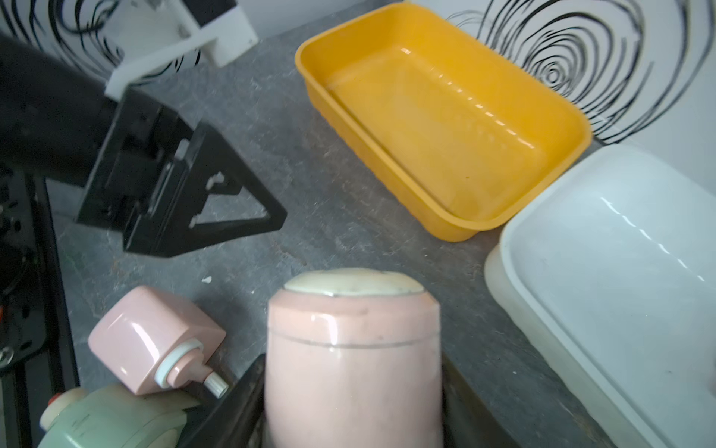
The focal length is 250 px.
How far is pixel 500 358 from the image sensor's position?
257 mm

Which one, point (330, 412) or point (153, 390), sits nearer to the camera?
point (330, 412)

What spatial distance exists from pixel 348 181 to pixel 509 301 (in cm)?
22.7

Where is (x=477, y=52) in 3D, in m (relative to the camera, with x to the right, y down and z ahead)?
(0.190, -0.237, 0.371)

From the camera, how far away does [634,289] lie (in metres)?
0.283

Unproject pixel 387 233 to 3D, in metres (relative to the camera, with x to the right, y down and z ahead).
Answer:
(0.047, 0.013, 0.315)

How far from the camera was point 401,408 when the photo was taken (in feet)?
0.207

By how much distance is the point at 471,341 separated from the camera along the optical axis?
263 millimetres

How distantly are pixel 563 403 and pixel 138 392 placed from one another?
1.202 feet

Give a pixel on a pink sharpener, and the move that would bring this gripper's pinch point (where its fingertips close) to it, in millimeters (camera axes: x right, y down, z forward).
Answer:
(352, 348), offset (0, -22, -33)

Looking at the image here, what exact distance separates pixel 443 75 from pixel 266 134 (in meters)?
0.310

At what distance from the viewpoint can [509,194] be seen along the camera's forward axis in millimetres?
335

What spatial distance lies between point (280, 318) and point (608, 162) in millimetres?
403

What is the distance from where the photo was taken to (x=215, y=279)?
0.288m

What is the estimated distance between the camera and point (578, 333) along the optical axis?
26.5 cm

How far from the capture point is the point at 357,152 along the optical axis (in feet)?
1.130

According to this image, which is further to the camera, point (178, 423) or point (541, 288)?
point (541, 288)

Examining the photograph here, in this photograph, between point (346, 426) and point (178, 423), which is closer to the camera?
point (346, 426)
